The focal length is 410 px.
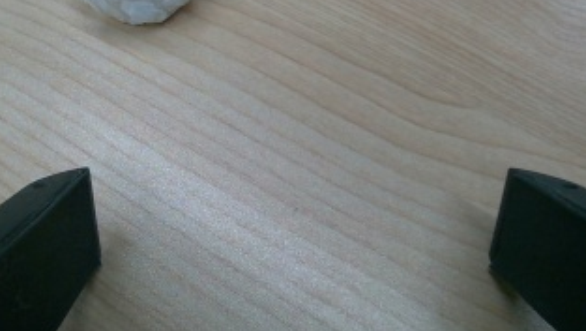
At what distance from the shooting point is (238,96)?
116 mm

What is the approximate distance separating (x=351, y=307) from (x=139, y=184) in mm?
60

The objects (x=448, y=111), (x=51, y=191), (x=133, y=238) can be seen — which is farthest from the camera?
(x=448, y=111)

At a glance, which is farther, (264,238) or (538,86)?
(538,86)

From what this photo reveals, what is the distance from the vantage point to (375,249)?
0.330 feet

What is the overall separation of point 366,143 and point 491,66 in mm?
48

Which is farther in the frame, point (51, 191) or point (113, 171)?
point (113, 171)

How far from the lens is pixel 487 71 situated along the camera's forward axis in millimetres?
125

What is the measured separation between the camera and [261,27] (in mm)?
127

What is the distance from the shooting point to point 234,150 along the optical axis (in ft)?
0.36

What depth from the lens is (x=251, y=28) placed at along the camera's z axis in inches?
4.97

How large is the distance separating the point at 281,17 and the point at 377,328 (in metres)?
0.09

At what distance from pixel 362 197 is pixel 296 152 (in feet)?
0.07

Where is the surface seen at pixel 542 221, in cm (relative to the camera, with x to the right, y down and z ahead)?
(4.4, 1.0, 7.6)

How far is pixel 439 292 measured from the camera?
0.320ft

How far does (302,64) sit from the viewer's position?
12.2cm

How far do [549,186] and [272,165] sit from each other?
0.06m

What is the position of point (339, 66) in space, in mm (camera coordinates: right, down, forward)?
(14, -30, 122)

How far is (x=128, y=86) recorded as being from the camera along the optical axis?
0.376 ft

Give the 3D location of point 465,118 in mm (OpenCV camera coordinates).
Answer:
(48, -13, 118)

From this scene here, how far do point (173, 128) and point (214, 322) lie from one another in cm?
5.2

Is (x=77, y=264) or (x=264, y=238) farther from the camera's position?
(x=264, y=238)

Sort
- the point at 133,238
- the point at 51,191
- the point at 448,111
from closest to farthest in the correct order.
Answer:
the point at 51,191, the point at 133,238, the point at 448,111
